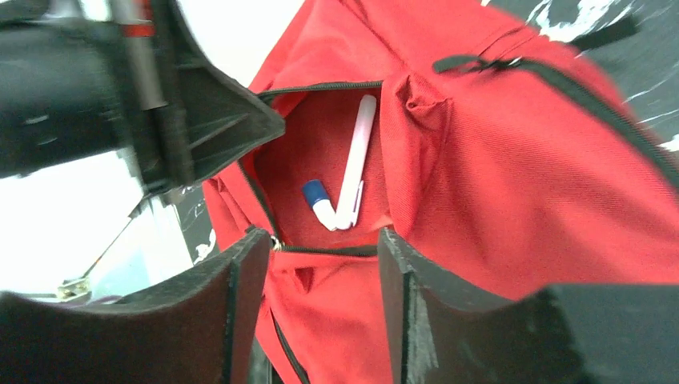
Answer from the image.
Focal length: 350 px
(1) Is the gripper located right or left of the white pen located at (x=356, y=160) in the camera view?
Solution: Left.
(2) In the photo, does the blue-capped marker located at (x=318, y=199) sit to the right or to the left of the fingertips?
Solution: Left.
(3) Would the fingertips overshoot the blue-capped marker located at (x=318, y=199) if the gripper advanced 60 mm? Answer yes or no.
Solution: No.
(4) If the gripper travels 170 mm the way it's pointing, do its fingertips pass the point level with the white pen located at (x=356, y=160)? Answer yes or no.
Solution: Yes.
